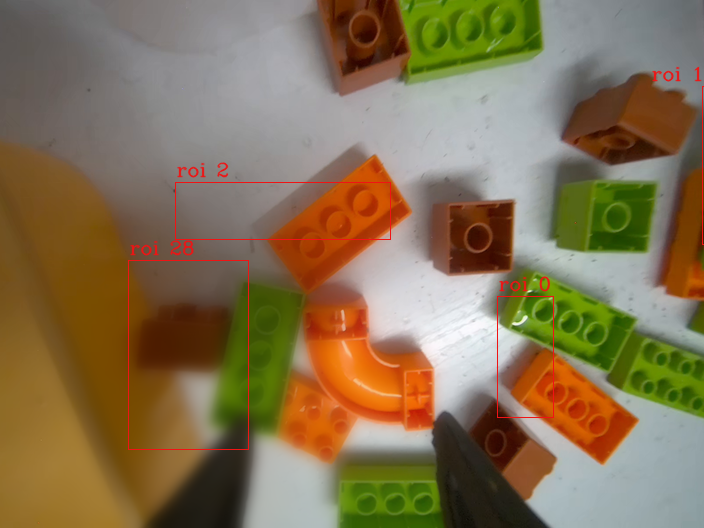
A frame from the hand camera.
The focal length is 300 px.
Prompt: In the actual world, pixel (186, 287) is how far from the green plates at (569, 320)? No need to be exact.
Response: 206 mm

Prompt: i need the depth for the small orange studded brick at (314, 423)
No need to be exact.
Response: 161 mm

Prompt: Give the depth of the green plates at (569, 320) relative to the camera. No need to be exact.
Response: 165 mm

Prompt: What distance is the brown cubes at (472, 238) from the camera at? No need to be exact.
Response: 147 mm

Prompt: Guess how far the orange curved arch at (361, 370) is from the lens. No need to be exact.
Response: 158 mm

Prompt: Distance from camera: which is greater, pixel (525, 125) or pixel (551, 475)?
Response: pixel (551, 475)

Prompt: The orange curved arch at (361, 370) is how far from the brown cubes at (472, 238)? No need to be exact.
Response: 84 mm

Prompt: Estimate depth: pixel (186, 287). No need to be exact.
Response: 154 mm

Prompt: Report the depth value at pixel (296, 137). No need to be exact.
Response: 146 mm

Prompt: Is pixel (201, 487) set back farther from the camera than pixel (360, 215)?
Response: no

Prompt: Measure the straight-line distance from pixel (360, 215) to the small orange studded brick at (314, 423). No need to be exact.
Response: 106 mm

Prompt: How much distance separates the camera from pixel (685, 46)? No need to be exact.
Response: 156 mm

